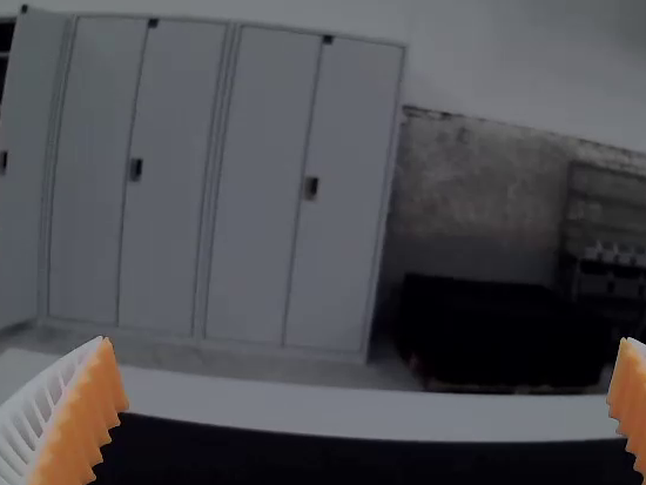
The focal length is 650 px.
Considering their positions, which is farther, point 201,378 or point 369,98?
point 369,98

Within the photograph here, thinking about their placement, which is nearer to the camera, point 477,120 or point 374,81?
point 374,81

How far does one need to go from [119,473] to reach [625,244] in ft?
13.294

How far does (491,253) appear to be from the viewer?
405.9 centimetres

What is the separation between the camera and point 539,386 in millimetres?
3236

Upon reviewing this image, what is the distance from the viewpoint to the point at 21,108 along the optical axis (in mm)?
3025

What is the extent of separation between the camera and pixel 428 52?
3770mm

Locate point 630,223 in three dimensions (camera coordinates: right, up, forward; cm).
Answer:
(210.8, 13.6, 405.0)

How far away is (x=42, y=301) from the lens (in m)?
3.391

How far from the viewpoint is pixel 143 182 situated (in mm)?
3306

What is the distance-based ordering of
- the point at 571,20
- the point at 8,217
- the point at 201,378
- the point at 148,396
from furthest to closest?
1. the point at 571,20
2. the point at 8,217
3. the point at 201,378
4. the point at 148,396

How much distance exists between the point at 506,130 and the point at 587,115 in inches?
23.40

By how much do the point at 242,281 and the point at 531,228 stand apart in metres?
1.923

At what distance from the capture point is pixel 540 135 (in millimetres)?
3956

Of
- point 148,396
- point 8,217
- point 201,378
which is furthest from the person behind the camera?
point 8,217

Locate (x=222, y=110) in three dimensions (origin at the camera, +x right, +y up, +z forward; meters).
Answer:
(-0.528, 0.681, 3.265)

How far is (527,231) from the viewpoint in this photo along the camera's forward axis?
4048 millimetres

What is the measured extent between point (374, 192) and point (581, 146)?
5.376 ft

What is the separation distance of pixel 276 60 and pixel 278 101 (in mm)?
222

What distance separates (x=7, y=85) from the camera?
2.856 metres

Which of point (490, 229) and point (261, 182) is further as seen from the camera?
point (490, 229)

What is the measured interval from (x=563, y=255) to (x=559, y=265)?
0.248 feet

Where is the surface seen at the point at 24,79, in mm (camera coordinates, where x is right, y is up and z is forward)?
(-1623, 870, 2975)
